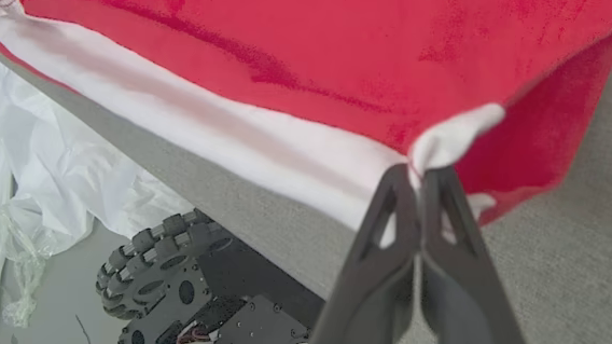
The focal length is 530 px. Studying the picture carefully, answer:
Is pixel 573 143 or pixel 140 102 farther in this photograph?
pixel 140 102

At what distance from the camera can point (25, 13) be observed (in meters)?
0.263

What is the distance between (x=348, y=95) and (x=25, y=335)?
4.037 ft

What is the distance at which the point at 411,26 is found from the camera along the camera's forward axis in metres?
0.155

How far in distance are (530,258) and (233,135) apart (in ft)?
0.322

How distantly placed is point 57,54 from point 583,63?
0.206 m

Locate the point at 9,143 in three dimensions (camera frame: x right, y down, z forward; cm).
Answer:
(-56.5, -6.1, 114.5)

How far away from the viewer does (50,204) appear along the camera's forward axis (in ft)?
3.562

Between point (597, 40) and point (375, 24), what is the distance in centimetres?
6.7

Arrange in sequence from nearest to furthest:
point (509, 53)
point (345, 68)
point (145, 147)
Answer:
point (509, 53)
point (345, 68)
point (145, 147)

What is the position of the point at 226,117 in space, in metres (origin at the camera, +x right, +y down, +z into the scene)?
(-0.025, -0.018, 0.181)

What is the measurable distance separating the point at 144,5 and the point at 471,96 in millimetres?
152

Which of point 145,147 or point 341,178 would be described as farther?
point 145,147

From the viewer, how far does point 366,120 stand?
0.161 metres

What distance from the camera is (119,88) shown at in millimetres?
212

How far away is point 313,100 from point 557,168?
77 millimetres

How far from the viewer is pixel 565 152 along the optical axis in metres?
0.142

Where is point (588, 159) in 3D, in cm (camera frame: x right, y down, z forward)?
(8.1, -0.3, 14.4)

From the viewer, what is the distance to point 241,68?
19.0 centimetres

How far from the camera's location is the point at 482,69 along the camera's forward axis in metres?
0.142

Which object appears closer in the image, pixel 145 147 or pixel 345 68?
pixel 345 68

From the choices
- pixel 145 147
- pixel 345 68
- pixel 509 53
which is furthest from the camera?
pixel 145 147

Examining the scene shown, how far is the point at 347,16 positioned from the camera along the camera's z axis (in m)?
0.170
